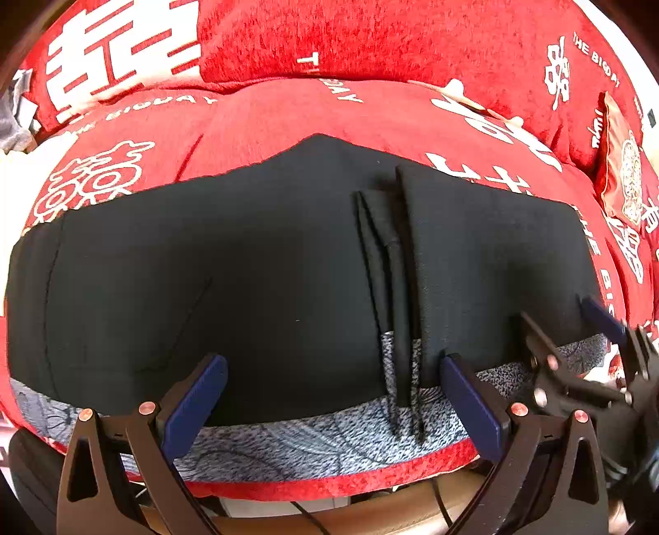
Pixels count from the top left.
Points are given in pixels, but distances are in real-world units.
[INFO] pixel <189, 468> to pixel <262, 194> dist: 161 mm
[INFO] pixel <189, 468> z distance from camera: 88 mm
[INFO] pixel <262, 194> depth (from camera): 142 mm
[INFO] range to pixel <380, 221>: 135 mm
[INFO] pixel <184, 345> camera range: 110 mm
